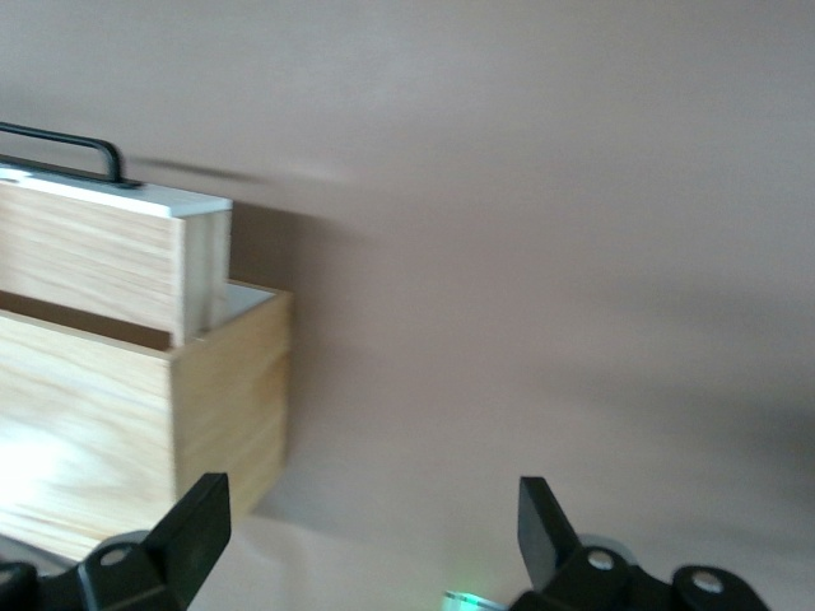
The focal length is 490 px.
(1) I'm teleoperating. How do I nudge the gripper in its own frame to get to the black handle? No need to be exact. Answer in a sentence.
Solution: Relative to the gripper's fingertips, the black handle is positioned 236 mm left, 150 mm up and 270 mm forward.
